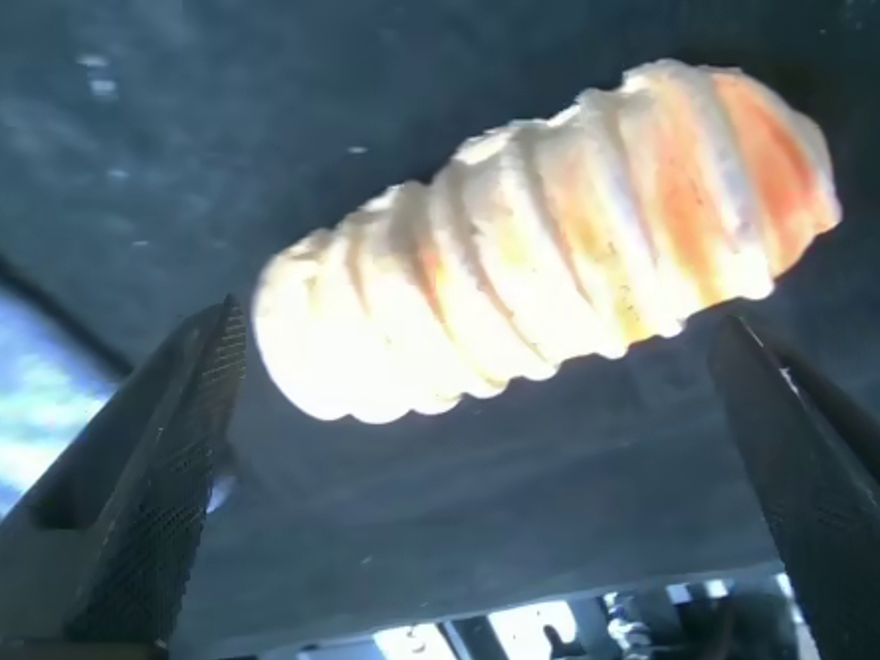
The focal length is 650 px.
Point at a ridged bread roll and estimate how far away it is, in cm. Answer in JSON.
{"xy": [609, 217], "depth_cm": 13.2}
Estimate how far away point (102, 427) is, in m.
0.088
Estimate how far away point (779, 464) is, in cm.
10.2
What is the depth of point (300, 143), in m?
0.159
